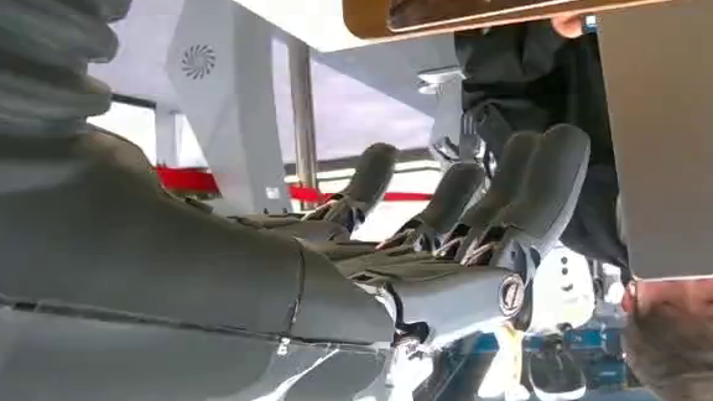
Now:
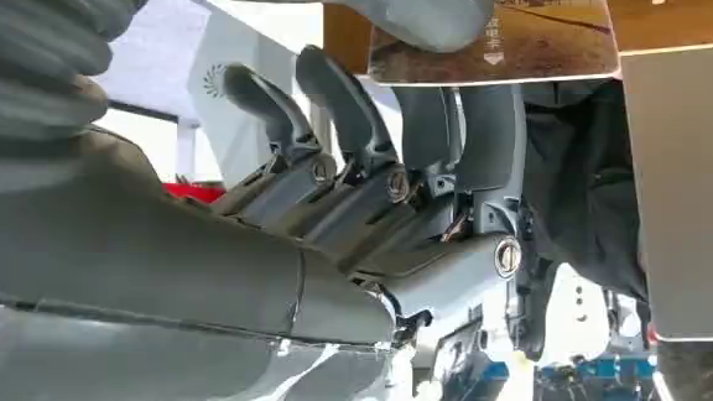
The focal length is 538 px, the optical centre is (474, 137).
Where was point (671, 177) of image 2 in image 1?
[645, 129]
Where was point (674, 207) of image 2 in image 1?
[648, 157]
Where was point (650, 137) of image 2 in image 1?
[625, 92]
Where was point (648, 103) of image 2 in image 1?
[622, 59]
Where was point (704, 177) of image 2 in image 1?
[676, 128]
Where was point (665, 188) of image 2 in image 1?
[639, 139]
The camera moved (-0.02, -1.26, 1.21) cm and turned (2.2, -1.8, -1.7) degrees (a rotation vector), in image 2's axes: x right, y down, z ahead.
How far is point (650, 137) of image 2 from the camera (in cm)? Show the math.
In image 1: (625, 92)
Lens distortion: small
Without the rotation = (625, 92) rotated by (-2.2, 1.8, 1.7) degrees = (644, 117)
Disparity in y = 117 - 137 = -20 px
Pixels from centre = 117 - 137 = -20 px
Depth = (focal length * move down - pixels from centre * move ahead) / disparity = (538 * (-1.26) - (-20) * 1.21) / (-20) = (-677.88 - (-24.2)) / (-20) = -653.68 / (-20) = 32.7 cm
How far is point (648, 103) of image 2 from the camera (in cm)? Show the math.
In image 1: (622, 59)
Lens distortion: small
Without the rotation = (622, 59) rotated by (-2.2, 1.8, 1.7) degrees = (642, 84)
Disparity in y = 84 - 103 = -19 px
Pixels from centre = 84 - 137 = -53 px
Depth = (focal length * move down - pixels from centre * move ahead) / disparity = (538 * (-1.26) - (-53) * 1.21) / (-19) = (-677.88 - (-64.13)) / (-19) = -613.75 / (-19) = 32.3 cm
